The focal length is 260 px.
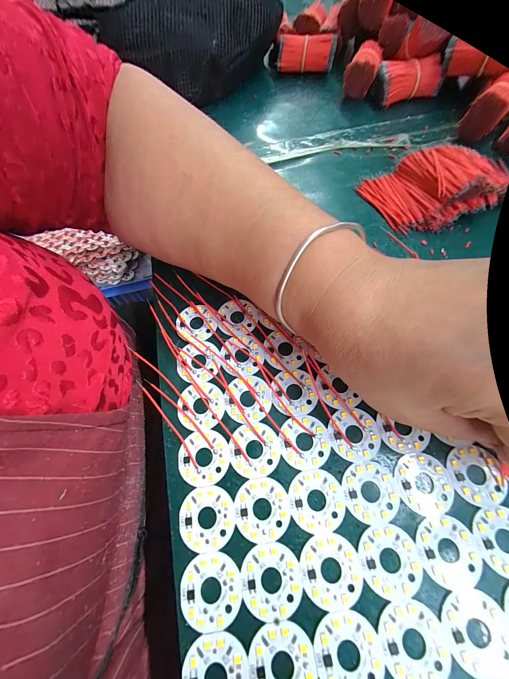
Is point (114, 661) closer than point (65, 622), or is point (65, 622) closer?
point (65, 622)

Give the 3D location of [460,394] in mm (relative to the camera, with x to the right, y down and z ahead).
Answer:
(76, 20, 95)

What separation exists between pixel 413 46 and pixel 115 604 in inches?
23.20

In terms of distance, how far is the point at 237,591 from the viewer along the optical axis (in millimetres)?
129

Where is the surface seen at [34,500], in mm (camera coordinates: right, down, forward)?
(-97, 71, 113)

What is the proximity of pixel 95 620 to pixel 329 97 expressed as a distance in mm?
525

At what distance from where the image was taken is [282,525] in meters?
0.140

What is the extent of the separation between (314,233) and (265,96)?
342 millimetres

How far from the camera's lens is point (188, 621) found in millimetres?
125

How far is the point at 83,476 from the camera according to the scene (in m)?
0.133

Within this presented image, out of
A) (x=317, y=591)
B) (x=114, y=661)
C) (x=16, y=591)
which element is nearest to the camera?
(x=16, y=591)

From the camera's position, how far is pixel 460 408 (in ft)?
0.327

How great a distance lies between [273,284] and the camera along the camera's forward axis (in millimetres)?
139

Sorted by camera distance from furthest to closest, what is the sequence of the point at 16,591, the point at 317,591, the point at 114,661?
the point at 114,661
the point at 317,591
the point at 16,591

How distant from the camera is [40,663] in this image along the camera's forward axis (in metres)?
0.104

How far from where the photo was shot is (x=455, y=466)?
0.487 ft

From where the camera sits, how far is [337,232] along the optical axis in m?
0.137

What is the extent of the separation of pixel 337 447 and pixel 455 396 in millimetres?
78

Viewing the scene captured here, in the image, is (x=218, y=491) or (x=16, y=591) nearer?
(x=16, y=591)

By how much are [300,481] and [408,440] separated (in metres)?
0.070

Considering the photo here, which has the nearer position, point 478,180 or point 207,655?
point 207,655

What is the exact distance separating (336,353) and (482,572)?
13.2 centimetres

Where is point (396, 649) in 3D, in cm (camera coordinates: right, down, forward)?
(6.5, 14.2, 11.8)
